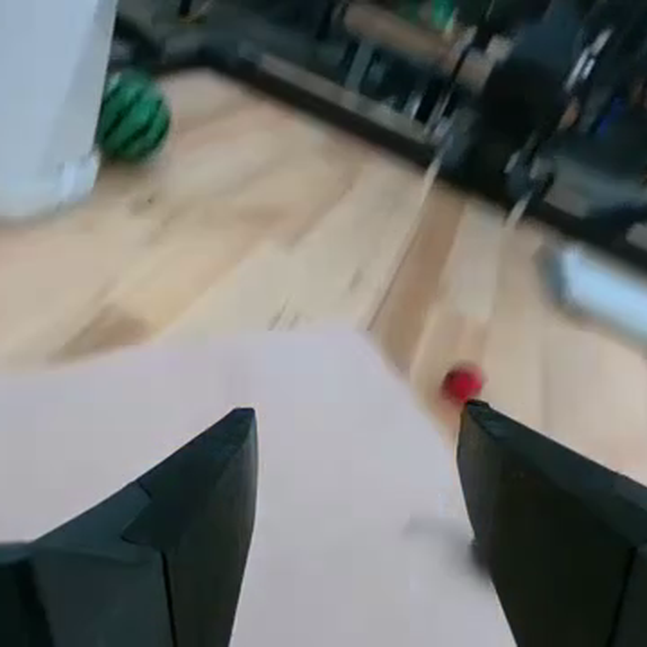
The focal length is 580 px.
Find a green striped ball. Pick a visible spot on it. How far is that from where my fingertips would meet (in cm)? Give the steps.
Where the fingertips would meet: pixel (355, 430), depth ≈ 11.0 cm
Green striped ball: pixel (133, 128), depth ≈ 42.2 cm
Ahead = object depth - fingertip depth = 42.2 - 11.0 = 31.2 cm
Right of the fingertips ≈ -13.2 cm
Down from the fingertips ≈ -16.5 cm
Distance = sqrt(ahead^2 + right^2 + down^2) = sqrt(31.2^2 + (-13.2)^2 + (-16.5)^2) = 37.7 cm
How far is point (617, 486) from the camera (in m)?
0.072
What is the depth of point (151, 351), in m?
0.293
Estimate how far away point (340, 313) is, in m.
0.383
